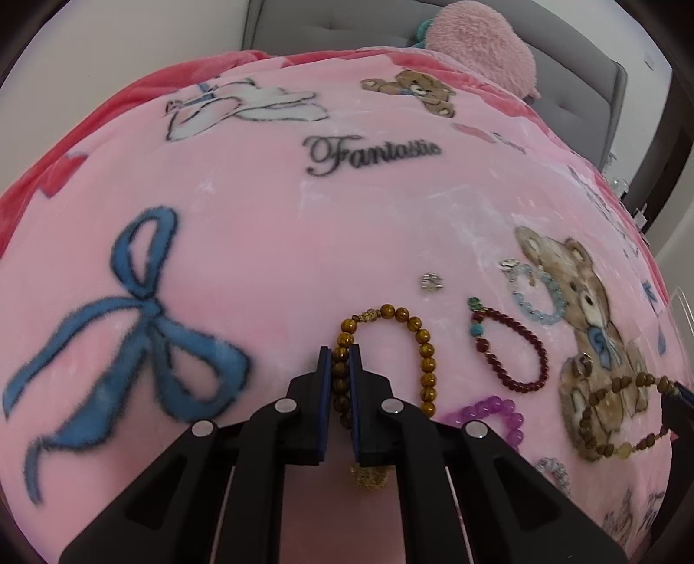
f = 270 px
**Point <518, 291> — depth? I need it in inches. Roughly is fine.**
7 in

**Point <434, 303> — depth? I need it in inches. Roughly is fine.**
6 in

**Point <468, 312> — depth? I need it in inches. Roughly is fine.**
6 in

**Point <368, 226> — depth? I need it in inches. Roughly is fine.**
7 in

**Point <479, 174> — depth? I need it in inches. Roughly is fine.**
10 in

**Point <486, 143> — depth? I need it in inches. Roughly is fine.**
12 in

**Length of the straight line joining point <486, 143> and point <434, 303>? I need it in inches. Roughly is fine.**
13 in

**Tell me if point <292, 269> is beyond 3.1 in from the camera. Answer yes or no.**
yes

